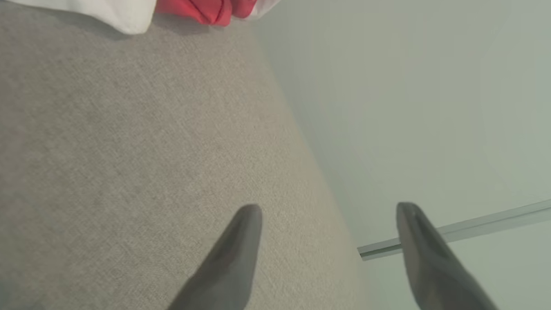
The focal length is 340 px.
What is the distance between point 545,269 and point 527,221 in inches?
8.28

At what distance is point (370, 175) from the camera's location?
2.815 ft

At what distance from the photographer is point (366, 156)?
83.7cm

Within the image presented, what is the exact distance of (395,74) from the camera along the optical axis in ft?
2.40

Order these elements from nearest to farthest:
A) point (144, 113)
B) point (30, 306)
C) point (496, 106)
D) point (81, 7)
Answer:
point (30, 306), point (81, 7), point (144, 113), point (496, 106)

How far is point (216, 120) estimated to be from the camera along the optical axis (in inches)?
10.81

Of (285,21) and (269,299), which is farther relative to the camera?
(285,21)

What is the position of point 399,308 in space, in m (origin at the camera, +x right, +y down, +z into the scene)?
(0.413, 0.517, 1.059)

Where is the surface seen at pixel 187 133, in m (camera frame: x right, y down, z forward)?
(-0.057, -0.013, 0.239)

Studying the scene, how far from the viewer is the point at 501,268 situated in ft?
2.96

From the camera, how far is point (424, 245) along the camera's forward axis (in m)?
0.08

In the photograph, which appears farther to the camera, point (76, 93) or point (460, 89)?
point (460, 89)

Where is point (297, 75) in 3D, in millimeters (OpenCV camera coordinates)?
(52, -178, 785)

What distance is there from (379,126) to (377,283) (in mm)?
540

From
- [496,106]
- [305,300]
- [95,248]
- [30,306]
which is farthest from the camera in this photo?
[496,106]

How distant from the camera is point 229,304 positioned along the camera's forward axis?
0.258 feet

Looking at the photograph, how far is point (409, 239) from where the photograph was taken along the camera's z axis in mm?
85

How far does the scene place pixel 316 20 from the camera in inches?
28.53

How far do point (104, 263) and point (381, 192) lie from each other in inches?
31.30

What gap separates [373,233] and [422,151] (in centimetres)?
28.7

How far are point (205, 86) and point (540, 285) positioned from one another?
3.810 feet

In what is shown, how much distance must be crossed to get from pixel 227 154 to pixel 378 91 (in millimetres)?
573

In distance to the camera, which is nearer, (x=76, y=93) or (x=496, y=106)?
(x=76, y=93)
